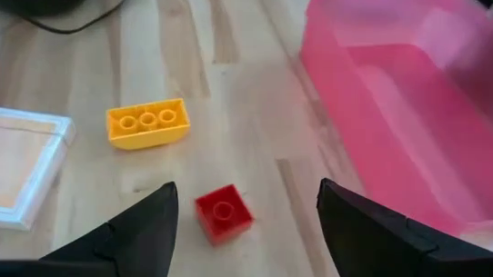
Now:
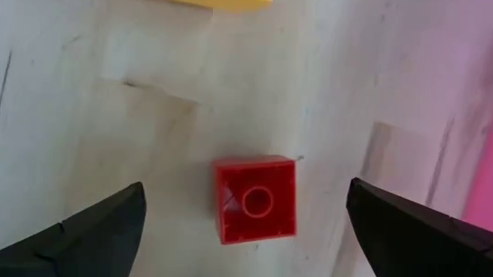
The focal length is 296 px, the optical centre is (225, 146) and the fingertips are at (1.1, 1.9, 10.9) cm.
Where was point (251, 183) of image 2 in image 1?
[214, 201]
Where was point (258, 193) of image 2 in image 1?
[221, 206]
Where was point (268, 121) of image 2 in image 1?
[216, 180]
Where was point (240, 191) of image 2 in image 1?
[210, 208]
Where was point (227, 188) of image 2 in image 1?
[203, 208]
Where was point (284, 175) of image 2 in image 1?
[231, 191]
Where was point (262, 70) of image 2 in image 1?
[201, 158]
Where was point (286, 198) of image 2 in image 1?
[238, 202]
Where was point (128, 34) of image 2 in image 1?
[131, 170]
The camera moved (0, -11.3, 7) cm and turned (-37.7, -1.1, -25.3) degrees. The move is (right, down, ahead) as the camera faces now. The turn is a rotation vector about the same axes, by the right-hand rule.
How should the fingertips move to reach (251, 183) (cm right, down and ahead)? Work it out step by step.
In image 1: (214, 201)
Lens distortion: small
Without the rotation = (214, 201) rotated by (37.7, 1.1, 25.3) degrees = (241, -9)
Shift in y = -9 - 183 = -192 px
Pixels from centre = -9 - 146 = -155 px
Depth = (focal length · move down - pixels from centre · move ahead) / shift = (296 · (-11.3) - (-155) · 7) / (-192) = (-3344.8 - (-1085)) / (-192) = -2259.8 / (-192) = 11.8 cm
Right of the camera = (x - centre x) · depth / focal length = (251 - 225) · 11.8 / 296 = 1.0 cm
Down from the camera = (y - centre y) · depth / focal length = (183 - 146) · 11.8 / 296 = 1.5 cm
From the fingertips = (right, down, depth) - fingertips = (1.0, 1.5, 11.8) - (1.1, 1.9, 10.9) = (-0.1, -0.4, 0.9) cm
Between the fingers? maybe
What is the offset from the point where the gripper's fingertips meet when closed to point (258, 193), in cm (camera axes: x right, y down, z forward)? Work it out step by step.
In image 1: (221, 206)
Lens distortion: small
Without the rotation = (221, 206) rotated by (37.7, 1.1, 25.3) degrees = (246, 0)
Shift in y = 0 - 193 = -193 px
Pixels from centre = 0 - 146 = -146 px
Depth = (focal length · move down - pixels from centre · move ahead) / shift = (296 · (-11.3) - (-146) · 7) / (-193) = (-3344.8 - (-1022)) / (-193) = -2322.8 / (-193) = 12.0 cm
Right of the camera = (x - centre x) · depth / focal length = (258 - 225) · 12.0 / 296 = 1.3 cm
Down from the camera = (y - centre y) · depth / focal length = (193 - 146) · 12.0 / 296 = 1.9 cm
From the fingertips = (right, down, depth) - fingertips = (1.3, 1.9, 12.0) - (1.1, 1.9, 10.9) = (0.2, 0.0, 1.1) cm
Between the fingers? maybe
